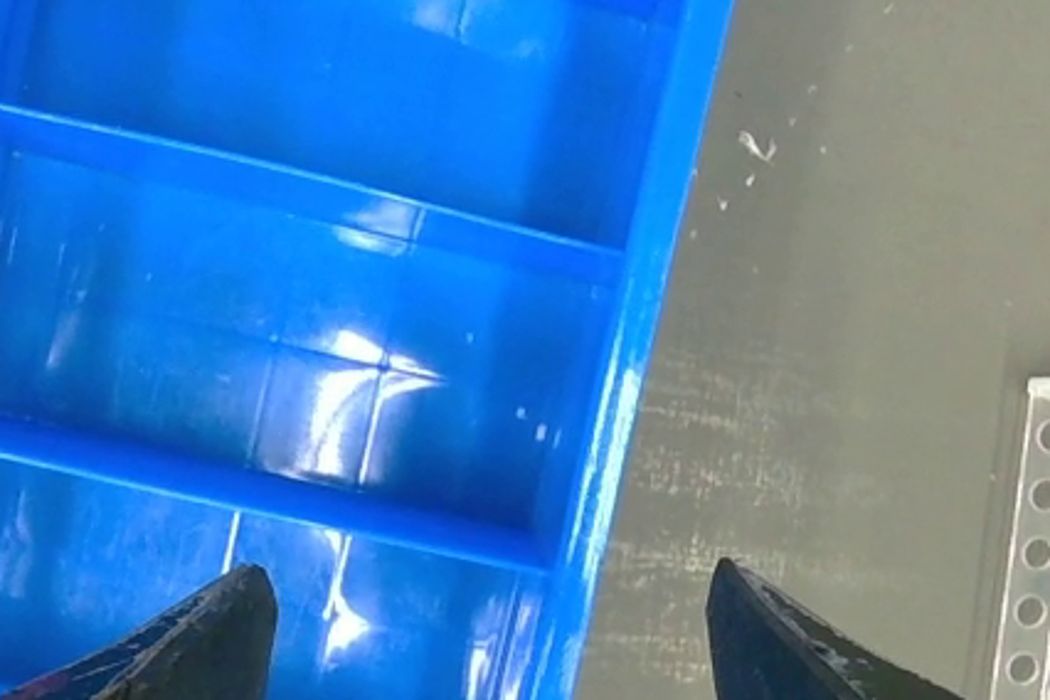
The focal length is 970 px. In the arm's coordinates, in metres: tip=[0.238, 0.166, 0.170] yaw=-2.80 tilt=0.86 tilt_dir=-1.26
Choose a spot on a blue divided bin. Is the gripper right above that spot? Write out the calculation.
Blue divided bin: pixel (220, 353)
Going straight down, the gripper lands at: (483, 520)
Error right in the picture ≈ -0.081 m
Error up in the picture ≈ 0.050 m
Picture right, in the arm's axes = (cos(yaw), sin(yaw)) = (cos(-2.80), sin(-2.80)) = (-0.942, -0.335)
Picture up, in the arm's axes = (-sin(yaw), cos(yaw)) = (0.335, -0.942)
Move = error right · picture right + error up · picture up = -0.081 · (-0.942, -0.335) + 0.050 · (0.335, -0.942) = (0.093, -0.020) m
New position = tip + move = (0.238, 0.166) + (0.093, -0.020) = (0.331, 0.146) m
Length of the move = √(0.093² + (-0.020)²) = 0.095 m
Lined up (within 0.02 m)? 0.095 ≥ 0.02, so no
